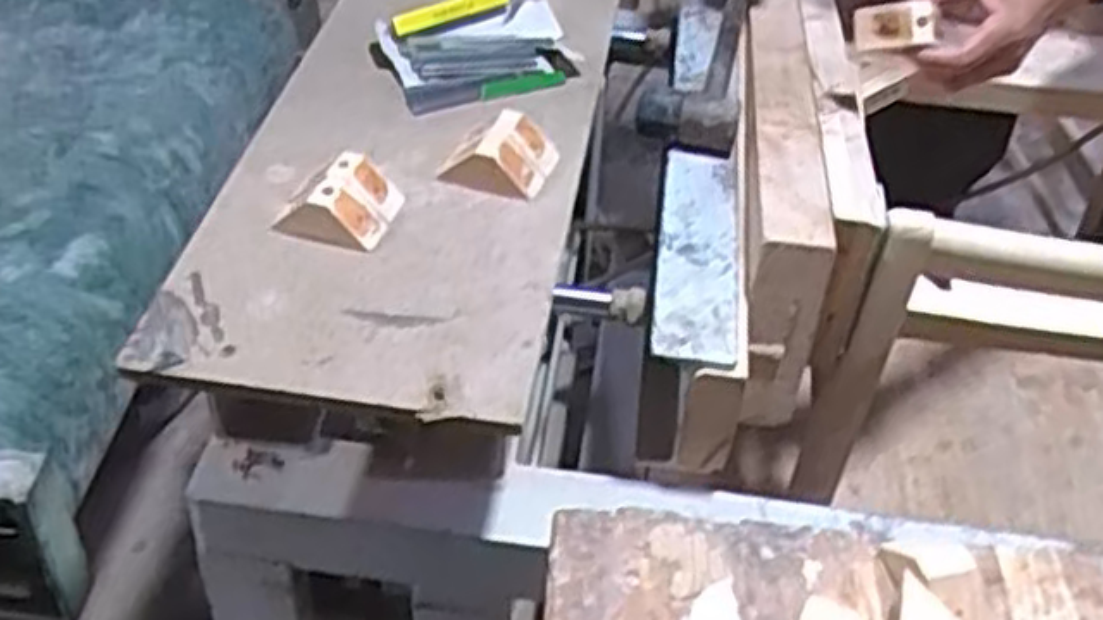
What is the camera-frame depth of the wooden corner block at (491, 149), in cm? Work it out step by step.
Edge pixels: (522, 111), (453, 184)
Actual size across the view ~ 8.2 cm
Size in the image = sqrt((522 - 453)**2 + (184 - 111)**2) = 100 px
Focal length ~ 1150 px
Distance from the camera = focal length * actual size / size in the image = 1150 * 8.2 / 100 = 94.3 cm
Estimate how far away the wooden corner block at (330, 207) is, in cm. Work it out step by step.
Edge pixels: (362, 153), (295, 237)
Actual size across the view ~ 8.3 cm
Size in the image = sqrt((362 - 295)**2 + (237 - 153)**2) = 107 px
Distance from the camera = focal length * actual size / size in the image = 1150 * 8.3 / 107 = 89.2 cm
